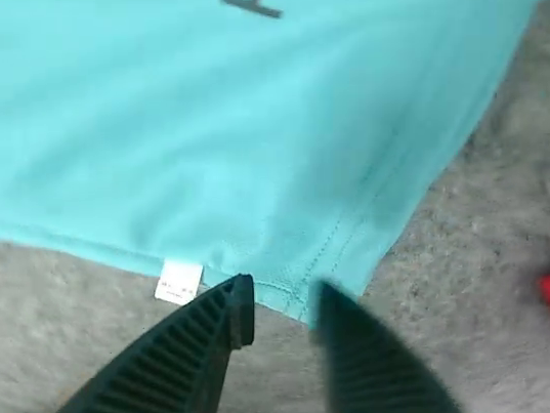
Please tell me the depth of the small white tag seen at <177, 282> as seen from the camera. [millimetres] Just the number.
198
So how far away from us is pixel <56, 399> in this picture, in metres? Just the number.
0.229
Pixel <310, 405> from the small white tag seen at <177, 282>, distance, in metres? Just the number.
0.091
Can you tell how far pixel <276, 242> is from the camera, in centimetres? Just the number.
18.3
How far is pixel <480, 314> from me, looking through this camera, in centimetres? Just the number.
20.0
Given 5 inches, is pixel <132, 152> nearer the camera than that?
No
